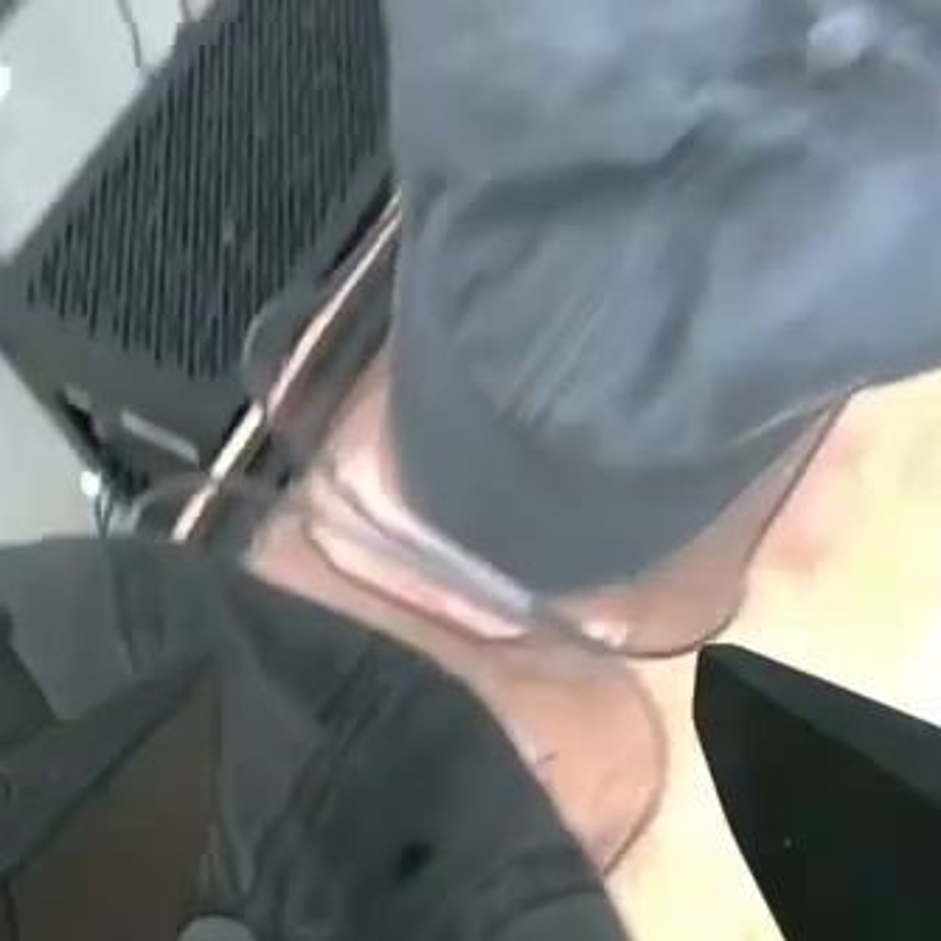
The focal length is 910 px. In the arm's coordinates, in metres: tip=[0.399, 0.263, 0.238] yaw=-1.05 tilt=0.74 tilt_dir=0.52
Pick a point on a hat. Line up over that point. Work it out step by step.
Hat: at (723, 237)
Spot straight below the gripper: (395, 818)
Error right in the image ≈ 0.089 m
Error up in the image ≈ 0.141 m
Image right, in the arm's axes = (cos(yaw), sin(yaw)) = (cos(-1.05), sin(-1.05)) = (0.498, -0.867)
Image up, in the arm's axes = (-sin(yaw), cos(yaw)) = (0.867, 0.498)
Move = error right × image right + error up × image up = 0.089 × (0.498, -0.867) + 0.141 × (0.867, 0.498) = (0.167, -0.007) m
New position = tip + move = (0.399, 0.263) + (0.167, -0.007) = (0.566, 0.256) m
Length of the move = √(0.167² + (-0.007)²) = 0.167 m
Already lined up (within 0.02 m)? 0.167 ≥ 0.02, so no
